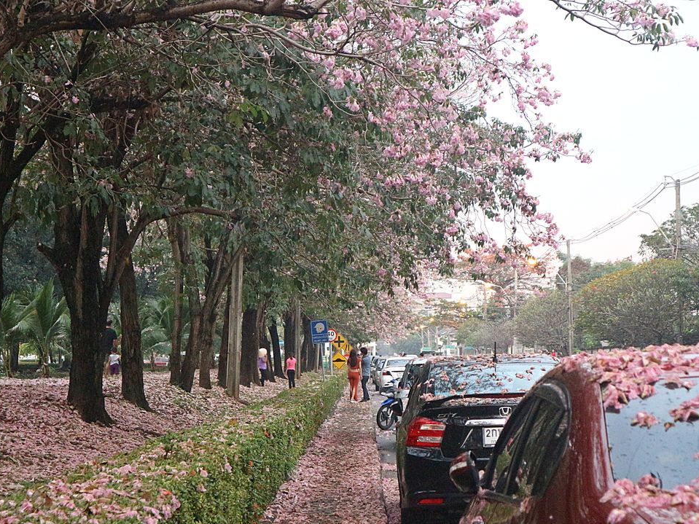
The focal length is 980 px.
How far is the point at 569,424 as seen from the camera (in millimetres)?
3384

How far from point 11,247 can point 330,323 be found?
69.9 ft

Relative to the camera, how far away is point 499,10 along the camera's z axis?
13.4 metres

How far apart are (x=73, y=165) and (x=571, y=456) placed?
1074 centimetres

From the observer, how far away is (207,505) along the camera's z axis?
678cm

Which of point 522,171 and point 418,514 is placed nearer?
point 418,514

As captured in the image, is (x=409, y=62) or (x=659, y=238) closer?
(x=409, y=62)

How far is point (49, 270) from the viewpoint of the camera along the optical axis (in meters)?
42.6

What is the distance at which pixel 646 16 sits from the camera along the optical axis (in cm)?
1025

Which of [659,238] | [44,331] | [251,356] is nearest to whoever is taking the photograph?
[44,331]

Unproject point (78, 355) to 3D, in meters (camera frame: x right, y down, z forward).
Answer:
(-4.44, 1.53, 15.99)

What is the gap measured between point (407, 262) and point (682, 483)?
1702cm

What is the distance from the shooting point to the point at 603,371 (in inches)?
139

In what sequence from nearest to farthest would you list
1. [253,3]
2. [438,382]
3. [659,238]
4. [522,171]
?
[253,3] < [438,382] < [522,171] < [659,238]

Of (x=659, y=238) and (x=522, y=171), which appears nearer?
(x=522, y=171)

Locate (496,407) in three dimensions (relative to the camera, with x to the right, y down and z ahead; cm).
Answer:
(121, 120, 813)

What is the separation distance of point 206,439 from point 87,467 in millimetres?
1874

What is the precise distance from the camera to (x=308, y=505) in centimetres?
1123

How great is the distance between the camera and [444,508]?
8273 millimetres

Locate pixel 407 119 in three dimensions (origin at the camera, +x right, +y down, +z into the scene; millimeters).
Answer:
(844, -2068, 14187)

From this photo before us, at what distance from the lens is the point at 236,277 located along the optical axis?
862 inches

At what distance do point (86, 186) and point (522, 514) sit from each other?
33.4ft

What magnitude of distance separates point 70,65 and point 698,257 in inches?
1515
